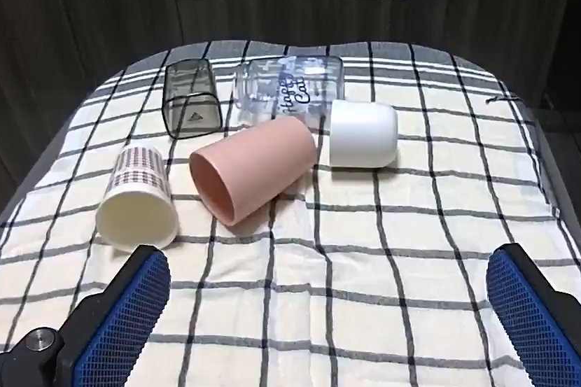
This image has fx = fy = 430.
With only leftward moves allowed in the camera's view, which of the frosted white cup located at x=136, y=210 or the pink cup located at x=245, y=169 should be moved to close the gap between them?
the pink cup
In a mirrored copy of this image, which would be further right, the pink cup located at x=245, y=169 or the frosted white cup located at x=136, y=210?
the frosted white cup
